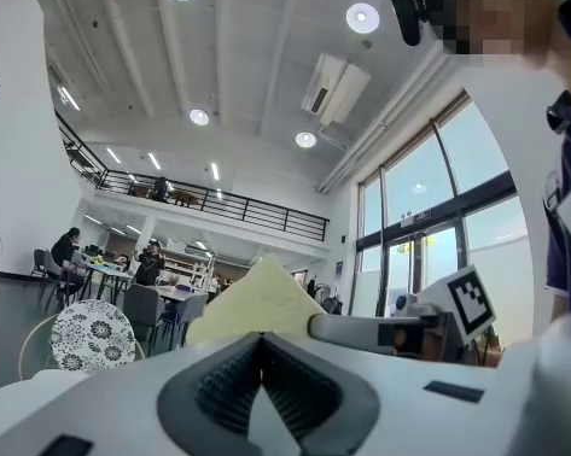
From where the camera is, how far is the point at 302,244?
522.6 centimetres

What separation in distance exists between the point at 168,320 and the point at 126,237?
18.312ft

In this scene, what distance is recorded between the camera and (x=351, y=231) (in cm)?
470.8

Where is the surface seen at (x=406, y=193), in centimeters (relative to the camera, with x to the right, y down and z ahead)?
(256.8, -75.6, 362.7)

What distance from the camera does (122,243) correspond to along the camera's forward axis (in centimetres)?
501.6

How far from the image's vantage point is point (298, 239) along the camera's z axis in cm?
521.8

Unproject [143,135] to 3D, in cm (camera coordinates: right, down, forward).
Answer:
(-424.5, -301.0, 433.4)

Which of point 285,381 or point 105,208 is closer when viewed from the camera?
point 285,381

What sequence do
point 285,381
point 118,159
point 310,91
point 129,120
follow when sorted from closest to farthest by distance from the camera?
point 285,381, point 310,91, point 129,120, point 118,159

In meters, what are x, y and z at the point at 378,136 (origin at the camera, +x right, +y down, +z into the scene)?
(2.196, -2.127, 3.956)

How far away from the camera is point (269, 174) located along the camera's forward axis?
18.016ft

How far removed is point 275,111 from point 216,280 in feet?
17.20

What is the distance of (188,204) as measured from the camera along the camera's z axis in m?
4.77

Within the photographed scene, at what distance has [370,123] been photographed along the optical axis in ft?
13.71

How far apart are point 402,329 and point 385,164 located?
199.57 inches

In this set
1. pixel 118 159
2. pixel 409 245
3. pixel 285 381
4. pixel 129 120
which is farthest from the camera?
pixel 118 159

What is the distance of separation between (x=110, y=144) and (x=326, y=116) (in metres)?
6.41

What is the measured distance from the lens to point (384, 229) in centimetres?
383.7

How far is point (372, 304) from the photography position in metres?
3.59

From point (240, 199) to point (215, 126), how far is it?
247.2 centimetres

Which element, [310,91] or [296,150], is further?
[296,150]

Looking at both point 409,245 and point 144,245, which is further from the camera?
point 144,245

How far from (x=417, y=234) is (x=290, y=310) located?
12.299 feet
